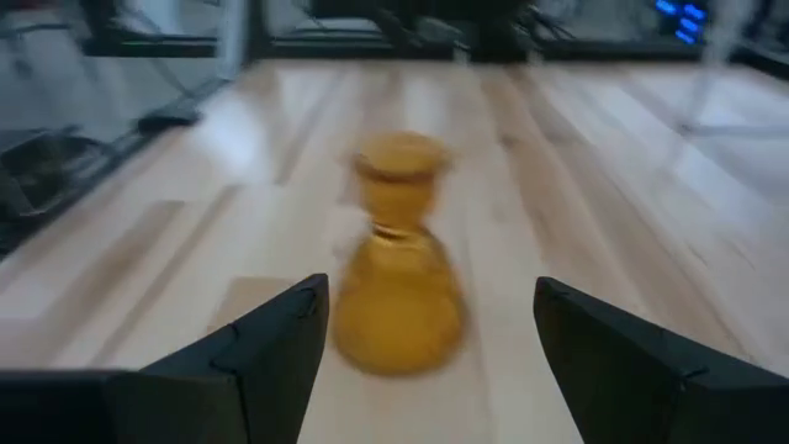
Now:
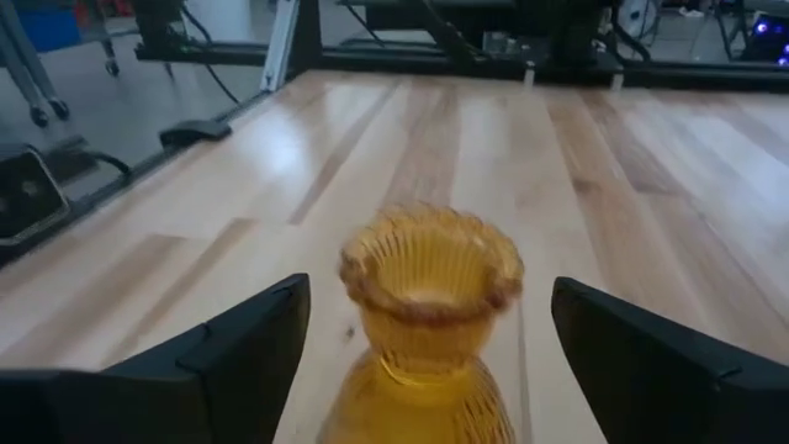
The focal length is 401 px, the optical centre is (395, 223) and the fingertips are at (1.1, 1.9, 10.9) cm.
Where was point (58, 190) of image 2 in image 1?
[64, 170]
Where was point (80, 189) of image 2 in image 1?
[79, 169]
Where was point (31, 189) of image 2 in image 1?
[48, 168]
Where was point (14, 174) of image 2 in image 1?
[33, 155]
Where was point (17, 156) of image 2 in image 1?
[33, 139]
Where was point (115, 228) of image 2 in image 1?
[120, 200]
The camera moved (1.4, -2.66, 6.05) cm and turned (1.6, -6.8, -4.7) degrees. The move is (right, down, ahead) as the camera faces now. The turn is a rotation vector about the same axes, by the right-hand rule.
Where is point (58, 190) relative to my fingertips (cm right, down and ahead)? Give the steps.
In image 1: (64, 170)
Lens distortion: small
With the camera's turn undone = (64, 170) rotated by (-1.6, 6.8, 4.7) degrees = (143, 162)
Disparity in x = 143 - 58 = 85 px
Pixels from centre = 143 - 395 = -252 px
Depth = (focal length × move right - pixels from centre × move ahead) / disparity = (401 × 1.4 - (-252) × 6.05) / 85 = (561.4 - (-1524.6)) / 85 = 2086 / 85 = 24.5 cm
Right of the camera ≈ -20.9 cm
Down from the camera ≈ -2.1 cm
Offset = (right, down, depth) - fingertips = (-20.9, -2.1, 24.5) - (1.1, 1.9, 10.9) = (-22.0, -4.0, 13.6) cm
Between the fingers? no
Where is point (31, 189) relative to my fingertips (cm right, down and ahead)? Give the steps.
In image 1: (48, 168)
Lens distortion: small
With the camera's turn undone = (48, 168) rotated by (-1.6, 6.8, 4.7) degrees = (129, 160)
Disparity in x = 129 - 31 = 98 px
Pixels from centre = 129 - 395 = -266 px
Depth = (focal length × move right - pixels from centre × move ahead) / disparity = (401 × 1.4 - (-266) × 6.05) / 98 = (561.4 - (-1609.3)) / 98 = 2170.7 / 98 = 22.1 cm
Right of the camera ≈ -20.3 cm
Down from the camera ≈ -1.9 cm
Offset = (right, down, depth) - fingertips = (-20.3, -1.9, 22.1) - (1.1, 1.9, 10.9) = (-21.4, -3.8, 11.2) cm
Between the fingers? no
